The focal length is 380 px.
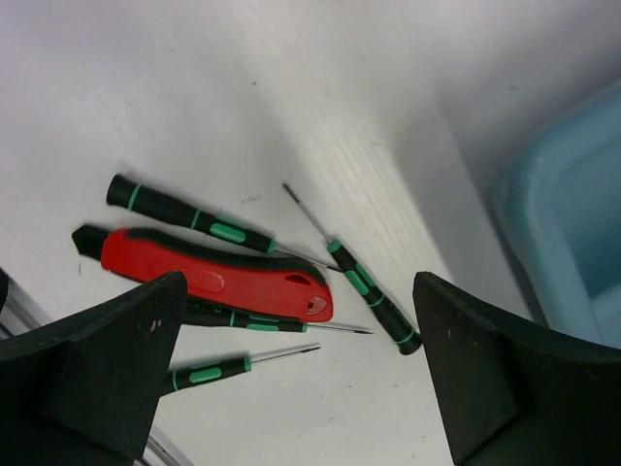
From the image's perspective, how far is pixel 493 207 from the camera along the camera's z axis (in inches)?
10.19

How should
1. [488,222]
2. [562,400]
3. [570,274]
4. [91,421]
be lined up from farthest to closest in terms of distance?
[488,222] → [570,274] → [91,421] → [562,400]

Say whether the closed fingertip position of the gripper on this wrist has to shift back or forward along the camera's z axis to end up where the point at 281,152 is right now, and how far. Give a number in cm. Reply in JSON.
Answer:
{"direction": "forward", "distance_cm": 7.7}

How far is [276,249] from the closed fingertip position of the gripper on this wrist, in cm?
9.6

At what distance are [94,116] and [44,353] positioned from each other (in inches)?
6.89

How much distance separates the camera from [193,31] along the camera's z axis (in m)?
0.20

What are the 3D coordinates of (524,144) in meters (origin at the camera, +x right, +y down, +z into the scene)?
(0.140, -0.062, 0.248)

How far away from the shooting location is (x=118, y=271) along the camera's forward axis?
0.719 feet

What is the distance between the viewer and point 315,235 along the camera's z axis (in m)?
0.24

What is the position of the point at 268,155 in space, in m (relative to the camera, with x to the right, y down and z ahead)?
(-0.027, -0.049, 0.226)

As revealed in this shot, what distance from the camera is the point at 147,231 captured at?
0.728 feet

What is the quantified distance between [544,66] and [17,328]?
1.217ft

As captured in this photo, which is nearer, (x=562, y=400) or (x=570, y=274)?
(x=562, y=400)

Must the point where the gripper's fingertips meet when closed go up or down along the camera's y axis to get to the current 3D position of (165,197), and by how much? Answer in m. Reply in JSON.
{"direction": "up", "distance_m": 0.039}

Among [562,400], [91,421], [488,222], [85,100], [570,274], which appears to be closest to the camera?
[562,400]

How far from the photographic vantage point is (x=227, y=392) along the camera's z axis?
0.27 meters

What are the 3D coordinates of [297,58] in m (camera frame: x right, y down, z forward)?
(-0.009, -0.101, 0.212)

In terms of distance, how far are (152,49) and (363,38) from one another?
0.12 m

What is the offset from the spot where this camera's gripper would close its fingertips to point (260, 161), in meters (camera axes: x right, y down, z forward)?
(-0.025, -0.062, 0.077)

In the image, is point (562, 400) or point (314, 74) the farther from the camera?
point (314, 74)

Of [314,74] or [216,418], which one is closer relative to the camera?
[314,74]

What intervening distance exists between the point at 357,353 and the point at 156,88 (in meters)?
0.22

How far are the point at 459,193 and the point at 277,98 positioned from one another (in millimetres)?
133

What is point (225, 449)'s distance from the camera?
286 mm

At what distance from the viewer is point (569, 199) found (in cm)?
25.6

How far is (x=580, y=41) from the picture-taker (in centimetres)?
23.4

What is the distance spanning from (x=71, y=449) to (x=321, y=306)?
16.8 centimetres
